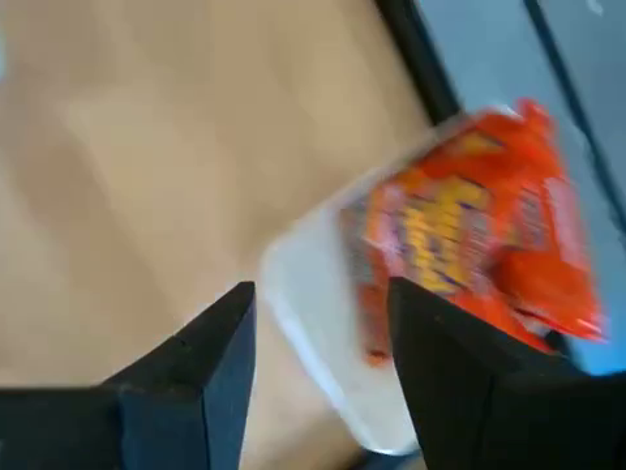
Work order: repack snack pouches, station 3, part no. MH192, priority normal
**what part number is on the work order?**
MH192

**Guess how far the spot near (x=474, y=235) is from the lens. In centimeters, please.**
24.6 cm.

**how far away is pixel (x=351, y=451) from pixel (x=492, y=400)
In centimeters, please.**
28.2 cm.

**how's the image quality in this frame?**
The whole frame is quite blurry, so printed text can't be read.

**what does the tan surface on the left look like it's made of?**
wood or wood laminate

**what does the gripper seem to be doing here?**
It seems to be picking up or placing a red packet at a white container.

